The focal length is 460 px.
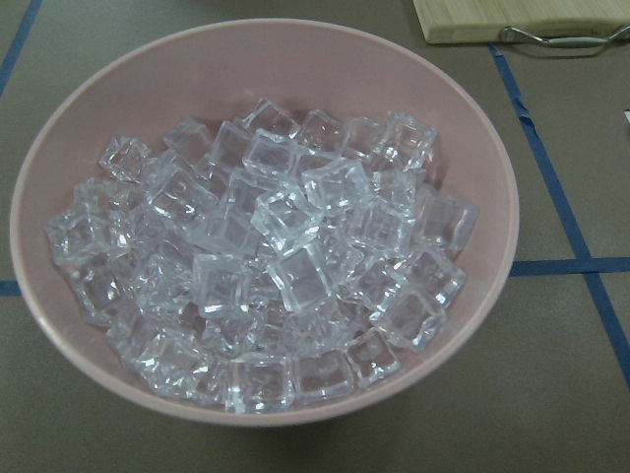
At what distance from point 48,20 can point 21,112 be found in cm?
11.5

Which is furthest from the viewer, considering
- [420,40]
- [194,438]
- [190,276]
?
[420,40]

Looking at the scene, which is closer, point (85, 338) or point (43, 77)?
point (85, 338)

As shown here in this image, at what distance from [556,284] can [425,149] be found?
12.1 cm

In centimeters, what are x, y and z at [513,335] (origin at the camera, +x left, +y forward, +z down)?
(-11.1, 25.7, 5.4)

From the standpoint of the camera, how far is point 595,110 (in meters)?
0.354

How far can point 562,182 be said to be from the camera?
0.315m

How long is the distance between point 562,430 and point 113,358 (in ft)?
0.710

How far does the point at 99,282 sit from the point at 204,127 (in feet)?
0.340

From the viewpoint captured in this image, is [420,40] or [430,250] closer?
[430,250]

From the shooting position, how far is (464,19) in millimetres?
384

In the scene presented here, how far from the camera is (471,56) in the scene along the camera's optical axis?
1.259 feet

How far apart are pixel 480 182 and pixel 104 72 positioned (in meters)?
0.185

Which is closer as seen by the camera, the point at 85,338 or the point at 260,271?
the point at 85,338

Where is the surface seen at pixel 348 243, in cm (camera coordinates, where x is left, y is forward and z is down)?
(-1.6, 21.4, 0.2)

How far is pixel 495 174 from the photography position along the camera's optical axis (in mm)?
199

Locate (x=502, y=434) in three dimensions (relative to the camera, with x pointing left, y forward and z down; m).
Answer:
(-0.094, 0.230, 0.098)

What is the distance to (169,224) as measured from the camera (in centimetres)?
21.2

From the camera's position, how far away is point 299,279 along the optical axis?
8.06 inches

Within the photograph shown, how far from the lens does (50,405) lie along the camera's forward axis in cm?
23.1

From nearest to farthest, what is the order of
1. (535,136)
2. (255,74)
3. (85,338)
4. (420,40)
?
(85,338), (255,74), (535,136), (420,40)

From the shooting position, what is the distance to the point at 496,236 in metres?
0.186

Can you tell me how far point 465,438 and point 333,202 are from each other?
5.30 inches
